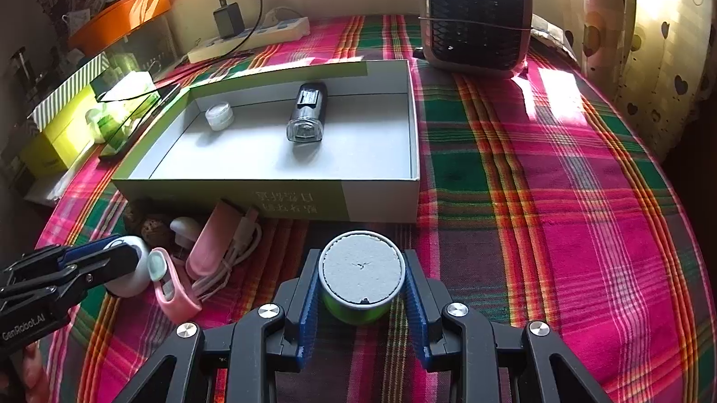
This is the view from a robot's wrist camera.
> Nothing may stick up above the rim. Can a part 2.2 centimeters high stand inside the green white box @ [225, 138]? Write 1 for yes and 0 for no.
1
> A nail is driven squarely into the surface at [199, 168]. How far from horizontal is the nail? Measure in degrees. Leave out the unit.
89
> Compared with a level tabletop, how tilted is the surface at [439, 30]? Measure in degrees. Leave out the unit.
88
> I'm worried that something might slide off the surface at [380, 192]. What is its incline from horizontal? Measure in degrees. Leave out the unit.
89
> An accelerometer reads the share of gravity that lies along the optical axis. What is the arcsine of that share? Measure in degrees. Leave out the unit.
51
